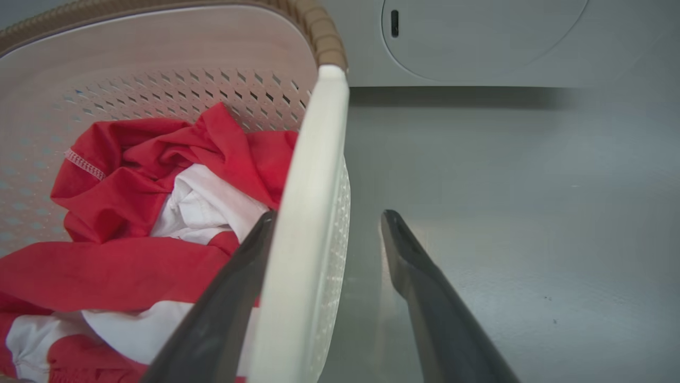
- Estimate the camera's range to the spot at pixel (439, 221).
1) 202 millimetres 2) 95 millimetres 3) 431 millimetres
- 1
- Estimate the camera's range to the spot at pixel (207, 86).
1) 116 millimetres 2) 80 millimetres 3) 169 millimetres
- 3
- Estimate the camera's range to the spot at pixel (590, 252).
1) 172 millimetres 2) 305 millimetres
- 1
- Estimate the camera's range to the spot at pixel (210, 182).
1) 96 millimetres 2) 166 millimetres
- 2
